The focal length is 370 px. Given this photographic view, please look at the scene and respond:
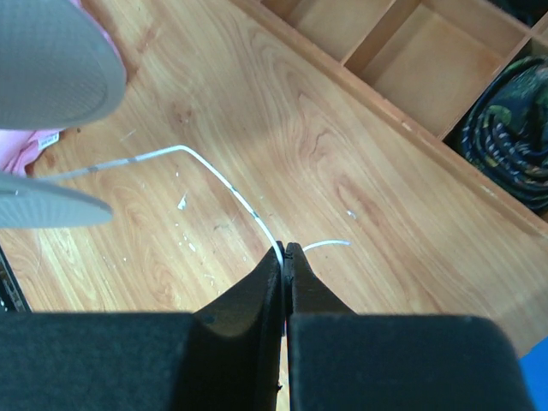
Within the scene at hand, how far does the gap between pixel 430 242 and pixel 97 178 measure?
329 mm

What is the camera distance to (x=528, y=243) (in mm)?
251

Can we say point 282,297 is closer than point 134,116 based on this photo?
Yes

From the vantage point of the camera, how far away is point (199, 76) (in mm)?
350

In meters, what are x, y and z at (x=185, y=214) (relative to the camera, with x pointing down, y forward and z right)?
(0.008, 0.355, -0.082)

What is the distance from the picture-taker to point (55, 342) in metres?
0.033

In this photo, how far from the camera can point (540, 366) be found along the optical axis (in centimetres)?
22.4

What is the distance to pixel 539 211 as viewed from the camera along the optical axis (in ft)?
0.719

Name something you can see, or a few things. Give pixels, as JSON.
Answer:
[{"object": "cable", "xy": [217, 174]}]

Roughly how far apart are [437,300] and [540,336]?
0.074 m

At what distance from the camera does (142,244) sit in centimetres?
37.2

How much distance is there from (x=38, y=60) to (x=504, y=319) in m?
0.316

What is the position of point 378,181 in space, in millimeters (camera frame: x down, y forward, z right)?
(-20, 290, 85)

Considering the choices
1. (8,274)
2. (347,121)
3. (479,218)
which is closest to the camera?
(479,218)

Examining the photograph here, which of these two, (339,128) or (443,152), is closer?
(443,152)

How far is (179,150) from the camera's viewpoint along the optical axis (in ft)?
1.174

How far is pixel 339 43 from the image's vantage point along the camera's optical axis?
0.978 feet

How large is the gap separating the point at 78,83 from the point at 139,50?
23.4cm
